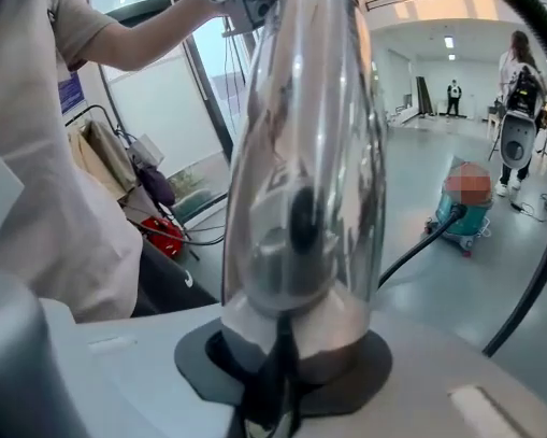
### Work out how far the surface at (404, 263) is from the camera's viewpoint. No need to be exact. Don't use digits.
seventy-three centimetres

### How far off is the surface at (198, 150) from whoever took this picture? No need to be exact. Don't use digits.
one hundred seventy-two centimetres

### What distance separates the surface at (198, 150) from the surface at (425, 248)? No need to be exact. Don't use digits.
two hundred twenty-five centimetres

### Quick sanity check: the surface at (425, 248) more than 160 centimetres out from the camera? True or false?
false

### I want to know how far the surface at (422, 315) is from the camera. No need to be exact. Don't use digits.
fifty-one centimetres

